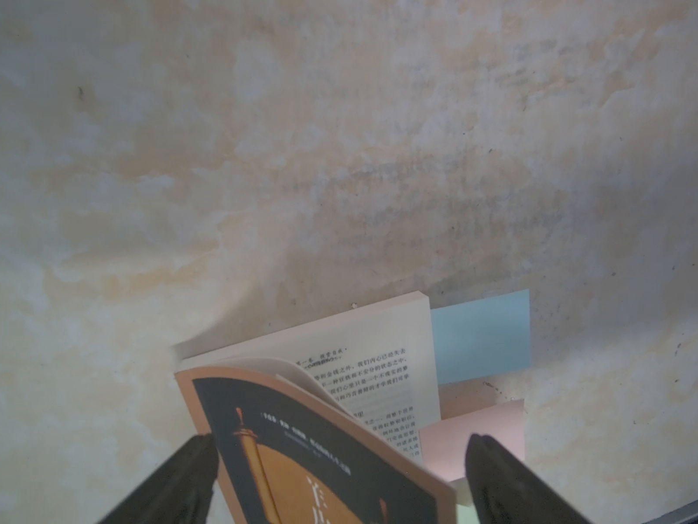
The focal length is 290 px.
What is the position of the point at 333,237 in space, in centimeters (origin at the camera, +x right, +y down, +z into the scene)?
(-1.0, -1.3, 16.4)

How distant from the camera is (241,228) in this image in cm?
15.0

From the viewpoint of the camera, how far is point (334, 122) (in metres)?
0.152

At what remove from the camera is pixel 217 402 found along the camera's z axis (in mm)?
144

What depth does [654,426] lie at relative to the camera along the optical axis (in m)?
0.285

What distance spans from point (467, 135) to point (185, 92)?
0.148 metres

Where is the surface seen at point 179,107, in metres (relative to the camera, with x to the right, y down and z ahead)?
(-0.079, -0.066, 0.131)

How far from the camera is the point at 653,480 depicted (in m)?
0.308

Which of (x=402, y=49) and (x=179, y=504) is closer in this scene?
(x=179, y=504)

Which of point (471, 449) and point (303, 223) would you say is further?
point (303, 223)

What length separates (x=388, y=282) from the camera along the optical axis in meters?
0.179

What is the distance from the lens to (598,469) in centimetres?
27.8

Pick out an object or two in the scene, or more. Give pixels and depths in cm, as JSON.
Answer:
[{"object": "page", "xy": [375, 376], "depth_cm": 18.8}, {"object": "pink sticky note", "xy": [449, 443], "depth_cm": 22.0}]

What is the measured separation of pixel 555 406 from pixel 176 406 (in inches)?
10.90

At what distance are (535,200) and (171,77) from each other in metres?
0.211

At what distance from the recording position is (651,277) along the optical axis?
0.238m

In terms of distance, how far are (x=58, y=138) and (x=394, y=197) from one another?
161 mm
